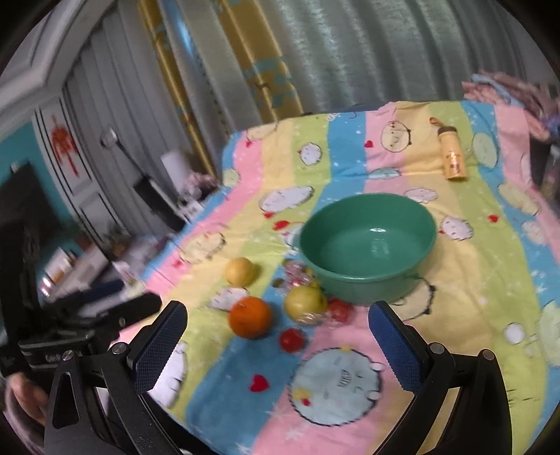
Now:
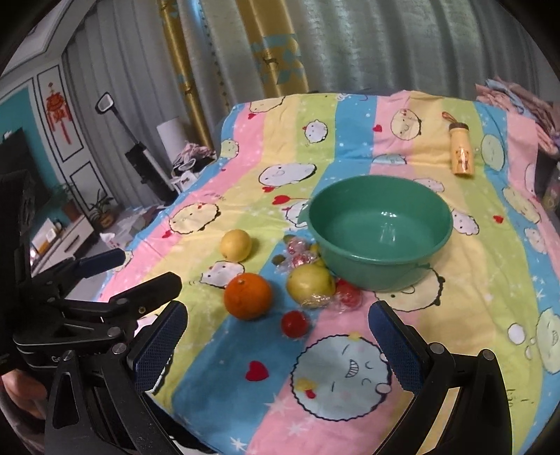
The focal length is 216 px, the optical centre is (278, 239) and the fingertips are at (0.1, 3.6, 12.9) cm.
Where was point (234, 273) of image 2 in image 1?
[239, 297]
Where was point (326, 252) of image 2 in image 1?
[318, 275]
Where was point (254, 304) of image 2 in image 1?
[255, 324]
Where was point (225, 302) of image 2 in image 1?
[230, 323]
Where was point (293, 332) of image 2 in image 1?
[291, 347]
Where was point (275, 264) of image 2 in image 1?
[275, 287]
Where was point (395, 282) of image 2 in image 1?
[384, 296]
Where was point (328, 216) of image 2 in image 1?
[322, 239]
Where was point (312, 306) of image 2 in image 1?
[306, 323]
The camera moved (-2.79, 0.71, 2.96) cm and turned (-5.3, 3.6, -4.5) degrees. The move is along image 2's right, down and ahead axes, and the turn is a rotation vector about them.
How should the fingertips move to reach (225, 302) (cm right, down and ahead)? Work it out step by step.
Same point in image 1: (230, 323)
Lens distortion: too large to triangulate
Depth by eye ~ 26.1 cm
Right of the camera ~ -6.6 cm
Down from the camera ~ 8.0 cm
Offset = (right, down, depth) - fingertips = (-6.6, 8.0, 26.1) - (0.1, 3.6, 12.9) = (-6.7, 4.4, 13.2) cm
Between the fingers? no
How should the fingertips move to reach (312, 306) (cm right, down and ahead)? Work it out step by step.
Same point in image 1: (306, 323)
Lens distortion: small
Without the rotation = (306, 323) rotated by (5.3, -3.6, 4.5) degrees = (286, 302)
Parallax in x = 286 - 312 = -26 px
Pixels from centre = 286 - 278 = 8 px
Depth = (focal length * move right - pixels from centre * move ahead) / parallax = (216 * (-2.79) - 8 * 2.96) / (-26) = (-602.64 - 23.68) / (-26) = -626.32 / (-26) = 24.1 cm
Right of the camera ~ 4.0 cm
Down from the camera ~ 7.9 cm
Offset = (right, down, depth) - fingertips = (4.0, 7.9, 24.1) - (0.1, 3.6, 12.9) = (3.9, 4.3, 11.2) cm
Between the fingers? no
